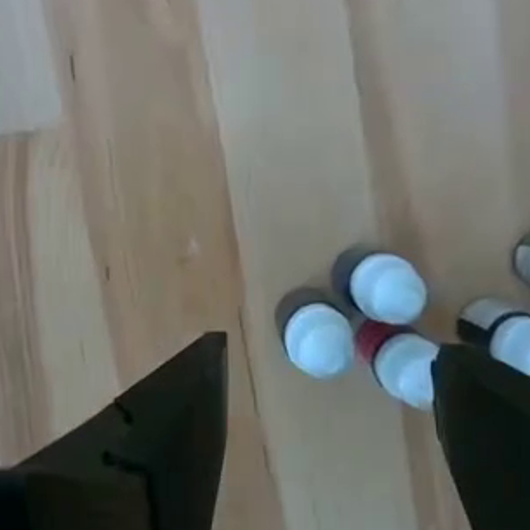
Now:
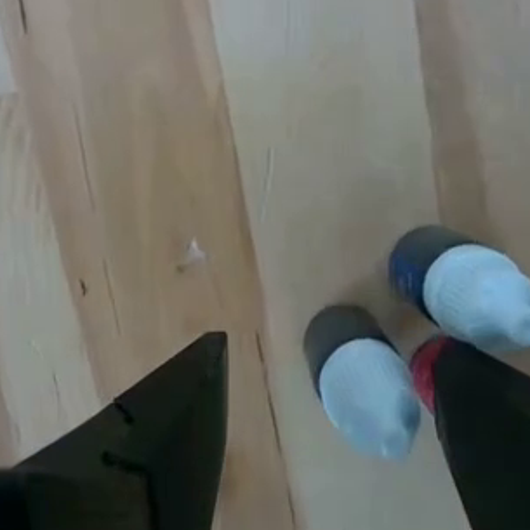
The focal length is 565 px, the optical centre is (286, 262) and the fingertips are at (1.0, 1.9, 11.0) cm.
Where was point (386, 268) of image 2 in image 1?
[331, 266]
